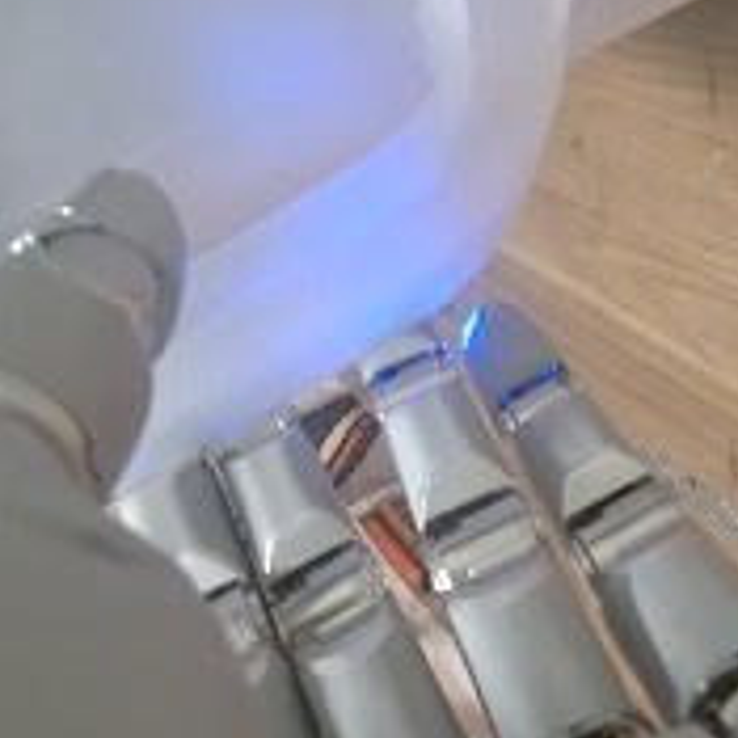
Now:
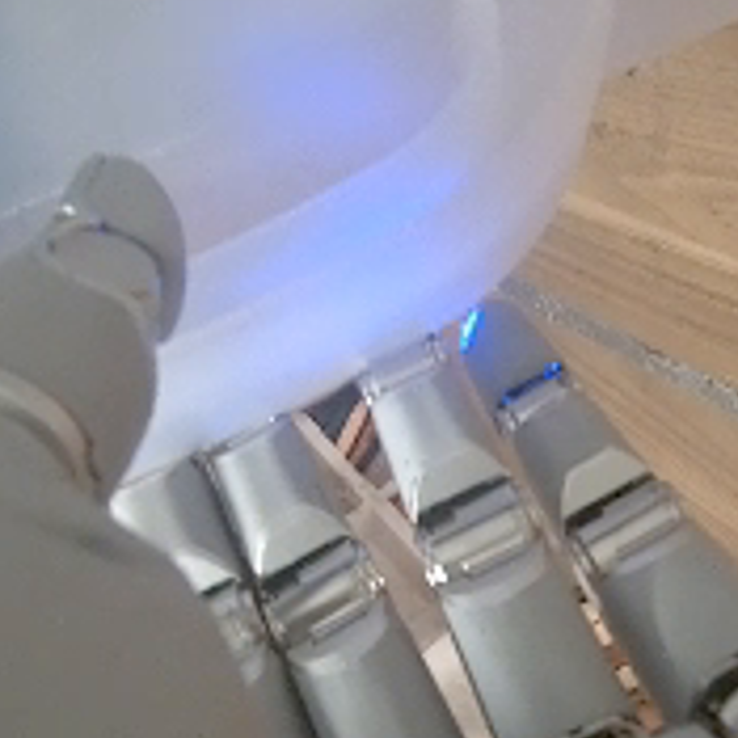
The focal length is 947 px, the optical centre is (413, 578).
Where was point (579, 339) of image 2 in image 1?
hidden
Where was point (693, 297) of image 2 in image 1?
[628, 364]
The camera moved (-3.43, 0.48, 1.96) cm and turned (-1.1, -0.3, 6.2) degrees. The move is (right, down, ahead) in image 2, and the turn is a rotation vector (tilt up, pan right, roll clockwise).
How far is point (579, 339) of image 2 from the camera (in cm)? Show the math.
In image 1: hidden, so can't triangulate
Depth ≈ 56.7 cm
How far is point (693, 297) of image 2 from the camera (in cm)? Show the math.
In image 1: (628, 364)
Lens distortion: small, but non-square pixels can throw off triangulation
Depth ≈ 44.1 cm
